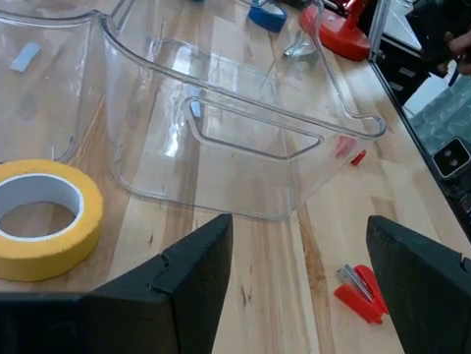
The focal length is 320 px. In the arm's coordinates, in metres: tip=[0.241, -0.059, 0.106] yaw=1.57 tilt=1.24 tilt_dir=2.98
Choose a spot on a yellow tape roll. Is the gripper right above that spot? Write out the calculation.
Yellow tape roll: pixel (29, 212)
Where the gripper would land: below the image
Gap right in the image ≈ -0.120 m
Gap up in the image ≈ 0.057 m
Image right, in the arm's axes = (cos(yaw), sin(yaw)) = (cos(1.57), sin(1.57)) = (0.001, 1.000)
Image up, in the arm's axes = (-sin(yaw), cos(yaw)) = (-1.000, 0.001)
Move = gap right × image right + gap up × image up = -0.120 × (0.001, 1.000) + 0.057 × (-1.000, 0.001) = (-0.057, -0.120) m
New position = tip + move = (0.241, -0.059) + (-0.057, -0.120) = (0.184, -0.179) m
Length of the move = √((-0.057)² + (-0.120)²) = 0.133 m
Lined up (within 0.02 m)? 0.133 ≥ 0.02, so no
